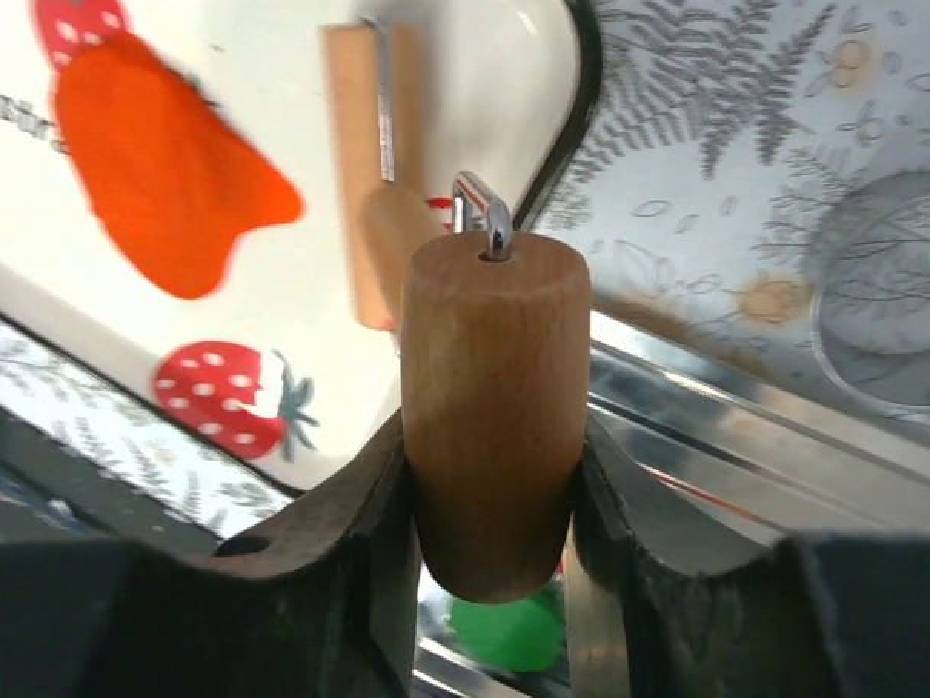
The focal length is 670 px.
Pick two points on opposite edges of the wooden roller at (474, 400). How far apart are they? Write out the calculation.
Actual span ≈ 3.0 cm
Edge pixels: (403, 398), (585, 404)
Apparent span = √((585 - 403)² + (404 - 398)²) = 182 px
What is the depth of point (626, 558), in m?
0.076
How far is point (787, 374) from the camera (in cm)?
25.0
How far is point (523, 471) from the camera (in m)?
0.109
